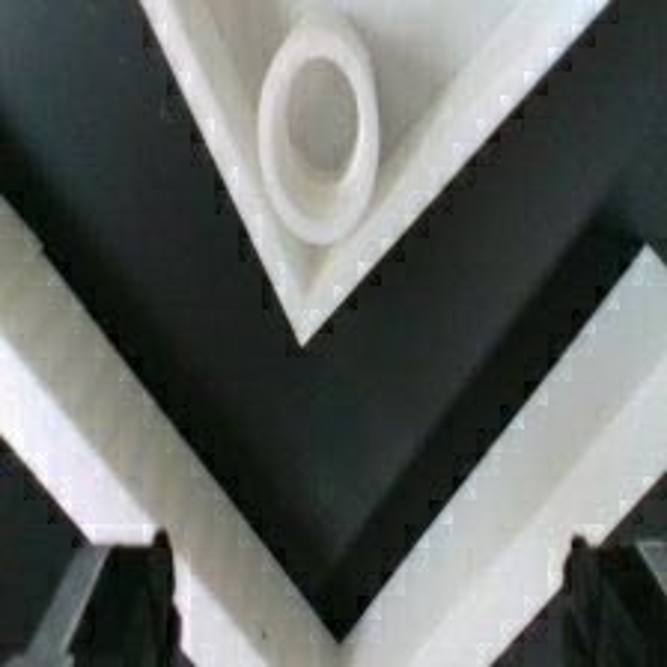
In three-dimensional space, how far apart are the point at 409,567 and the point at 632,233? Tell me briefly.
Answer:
Best guess: 4.1 inches.
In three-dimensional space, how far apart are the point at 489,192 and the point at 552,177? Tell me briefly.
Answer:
Best guess: 0.8 inches.
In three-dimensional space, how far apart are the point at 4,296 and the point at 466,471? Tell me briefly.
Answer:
Best guess: 6.4 inches.
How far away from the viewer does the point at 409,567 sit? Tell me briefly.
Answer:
The depth is 7.4 inches.
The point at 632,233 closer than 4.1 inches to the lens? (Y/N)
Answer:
N
